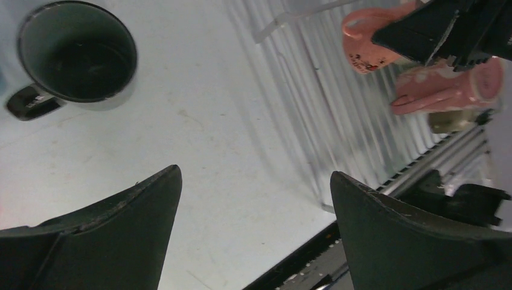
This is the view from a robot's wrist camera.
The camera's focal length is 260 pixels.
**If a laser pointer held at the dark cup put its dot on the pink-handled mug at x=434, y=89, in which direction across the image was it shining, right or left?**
Right.

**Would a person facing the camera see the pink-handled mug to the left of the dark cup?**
Yes.

